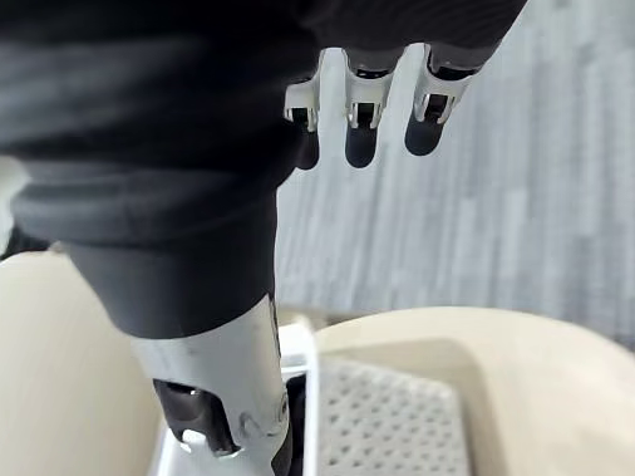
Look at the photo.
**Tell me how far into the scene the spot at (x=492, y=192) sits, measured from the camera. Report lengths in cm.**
Maybe 73.7 cm.

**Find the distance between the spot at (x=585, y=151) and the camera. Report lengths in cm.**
I'd say 61.7 cm.

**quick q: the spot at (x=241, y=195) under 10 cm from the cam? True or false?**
True.

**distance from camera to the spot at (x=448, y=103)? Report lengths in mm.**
The spot at (x=448, y=103) sits about 147 mm away.

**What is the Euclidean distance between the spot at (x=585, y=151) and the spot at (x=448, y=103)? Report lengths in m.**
I get 0.614 m.

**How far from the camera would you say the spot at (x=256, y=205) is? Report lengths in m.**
Approximately 0.069 m.

